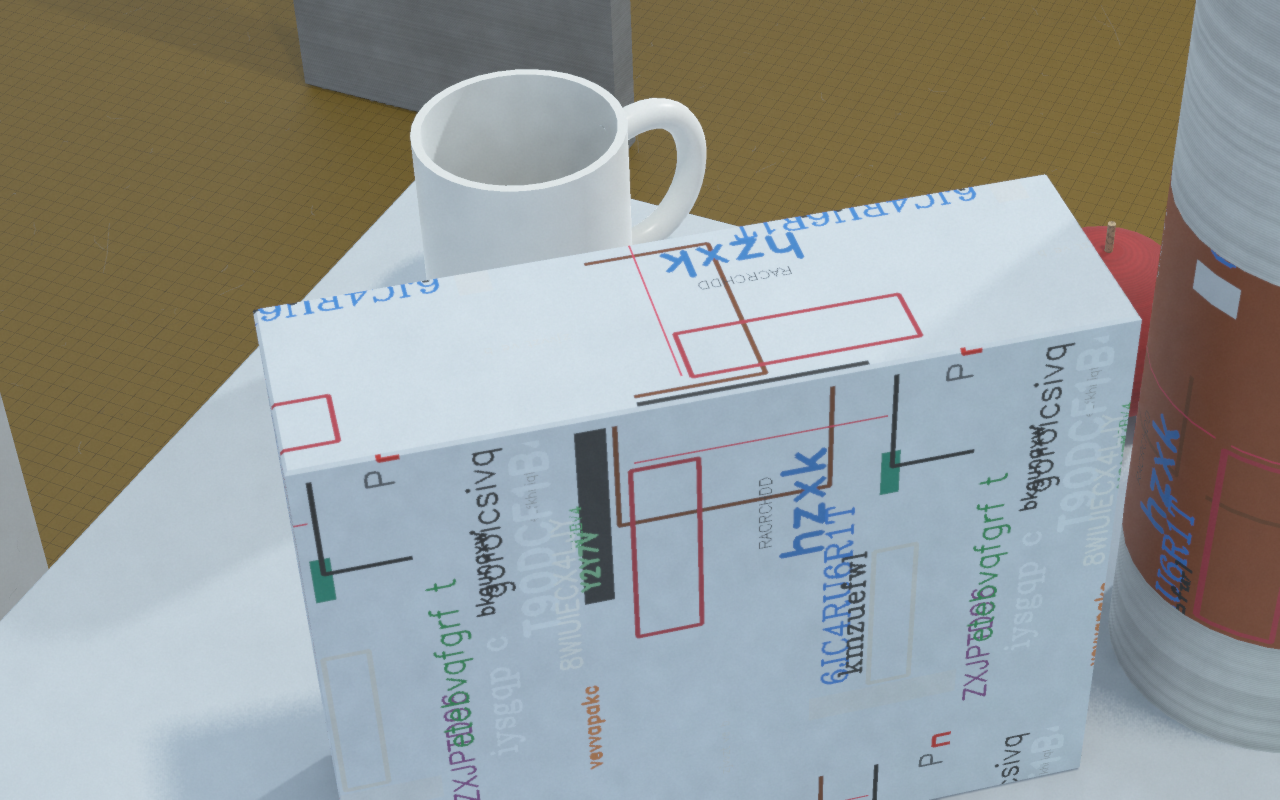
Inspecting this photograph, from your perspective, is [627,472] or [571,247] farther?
[571,247]

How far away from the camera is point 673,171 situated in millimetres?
2206

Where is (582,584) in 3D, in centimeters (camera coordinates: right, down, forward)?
(-1.3, 4.3, 54.3)

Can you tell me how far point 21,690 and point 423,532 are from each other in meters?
0.202

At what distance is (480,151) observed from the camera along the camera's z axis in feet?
2.522

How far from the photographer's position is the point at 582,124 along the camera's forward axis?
75.9 cm

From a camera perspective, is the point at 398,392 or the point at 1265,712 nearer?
the point at 398,392

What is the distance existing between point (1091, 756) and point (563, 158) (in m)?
0.268

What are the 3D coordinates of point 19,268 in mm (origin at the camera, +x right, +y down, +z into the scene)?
(-563, -119, 2121)

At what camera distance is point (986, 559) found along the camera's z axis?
571mm

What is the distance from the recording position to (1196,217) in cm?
55.6

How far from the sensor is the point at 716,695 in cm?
57.9

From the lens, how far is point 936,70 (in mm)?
2324

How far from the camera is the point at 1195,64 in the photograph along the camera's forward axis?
542mm

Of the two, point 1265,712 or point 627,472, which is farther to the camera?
point 1265,712

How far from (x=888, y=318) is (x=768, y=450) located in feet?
0.135

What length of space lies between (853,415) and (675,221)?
0.880 ft
